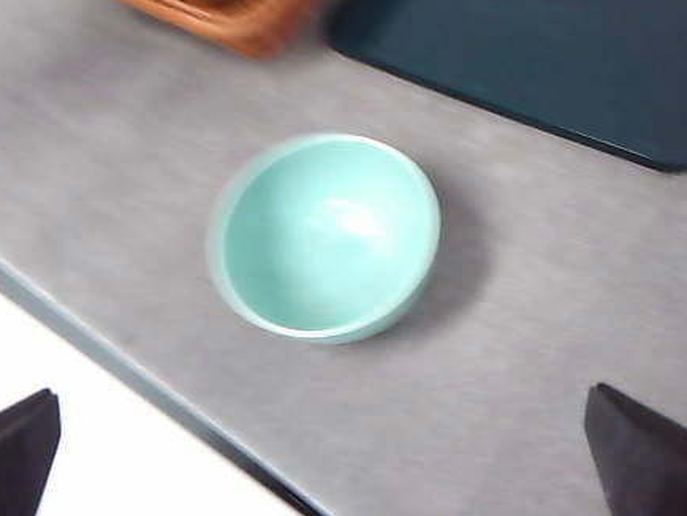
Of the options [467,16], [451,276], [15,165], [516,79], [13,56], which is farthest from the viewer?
[13,56]

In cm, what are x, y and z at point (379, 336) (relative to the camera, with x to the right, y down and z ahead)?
(2.0, 4.4, 39.9)

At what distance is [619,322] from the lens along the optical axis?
37.2 centimetres

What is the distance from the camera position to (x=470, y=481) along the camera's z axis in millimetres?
355

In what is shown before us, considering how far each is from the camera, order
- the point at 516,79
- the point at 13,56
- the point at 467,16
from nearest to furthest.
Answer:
the point at 516,79
the point at 467,16
the point at 13,56

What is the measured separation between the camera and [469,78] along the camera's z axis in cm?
45.7

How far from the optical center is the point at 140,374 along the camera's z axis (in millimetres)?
428

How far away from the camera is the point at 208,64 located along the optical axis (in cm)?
52.5

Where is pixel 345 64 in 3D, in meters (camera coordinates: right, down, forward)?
(0.002, -0.135, 0.494)

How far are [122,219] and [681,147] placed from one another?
0.347 metres

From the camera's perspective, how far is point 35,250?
19.07 inches

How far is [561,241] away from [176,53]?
12.61 inches

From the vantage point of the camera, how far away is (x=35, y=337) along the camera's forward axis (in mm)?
456

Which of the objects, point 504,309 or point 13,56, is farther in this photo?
point 13,56

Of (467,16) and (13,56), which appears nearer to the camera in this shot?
(467,16)

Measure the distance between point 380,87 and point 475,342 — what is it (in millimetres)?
190

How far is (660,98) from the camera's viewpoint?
16.49 inches

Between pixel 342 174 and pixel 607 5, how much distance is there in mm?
208

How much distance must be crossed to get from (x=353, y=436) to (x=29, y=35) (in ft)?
1.449

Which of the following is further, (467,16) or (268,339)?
(467,16)

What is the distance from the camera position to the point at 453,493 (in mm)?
354

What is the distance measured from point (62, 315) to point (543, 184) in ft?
1.023

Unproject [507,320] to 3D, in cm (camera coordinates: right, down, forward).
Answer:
(8.8, 3.3, 38.6)
